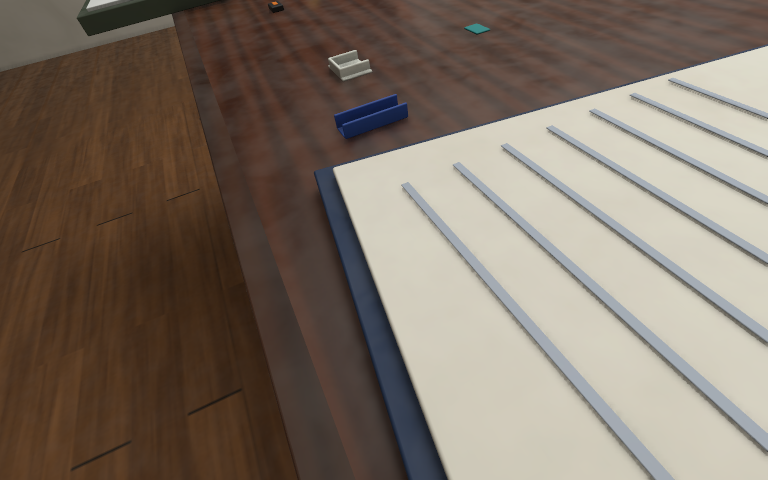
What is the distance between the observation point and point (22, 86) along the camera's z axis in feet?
9.618

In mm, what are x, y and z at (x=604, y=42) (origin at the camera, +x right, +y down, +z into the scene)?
(260, -233, 473)

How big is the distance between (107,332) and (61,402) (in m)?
0.217

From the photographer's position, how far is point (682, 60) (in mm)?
419

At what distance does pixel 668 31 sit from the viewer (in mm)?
472

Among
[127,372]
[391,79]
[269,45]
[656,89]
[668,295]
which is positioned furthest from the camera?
[127,372]

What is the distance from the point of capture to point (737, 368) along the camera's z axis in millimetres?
172

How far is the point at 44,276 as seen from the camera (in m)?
1.454

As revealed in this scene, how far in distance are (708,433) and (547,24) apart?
530 mm

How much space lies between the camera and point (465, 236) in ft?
0.809

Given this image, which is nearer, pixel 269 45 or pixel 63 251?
pixel 269 45

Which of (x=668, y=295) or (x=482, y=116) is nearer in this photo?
(x=668, y=295)

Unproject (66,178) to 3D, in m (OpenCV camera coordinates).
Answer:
(-1.527, -0.296, 1.925)

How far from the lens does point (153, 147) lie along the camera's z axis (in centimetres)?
203.3

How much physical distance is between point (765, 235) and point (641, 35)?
1.188ft

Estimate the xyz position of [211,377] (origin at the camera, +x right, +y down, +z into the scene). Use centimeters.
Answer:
(-46.8, 37.3, 108.5)

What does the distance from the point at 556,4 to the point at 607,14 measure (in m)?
0.080

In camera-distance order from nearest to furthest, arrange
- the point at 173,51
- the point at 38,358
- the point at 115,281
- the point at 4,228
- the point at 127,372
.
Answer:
the point at 127,372
the point at 38,358
the point at 115,281
the point at 4,228
the point at 173,51

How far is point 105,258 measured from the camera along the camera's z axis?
1.482m

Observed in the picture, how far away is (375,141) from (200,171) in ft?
5.479

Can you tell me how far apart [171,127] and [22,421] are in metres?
1.561

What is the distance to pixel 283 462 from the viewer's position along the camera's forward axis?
2.993 ft

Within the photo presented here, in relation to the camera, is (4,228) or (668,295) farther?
(4,228)
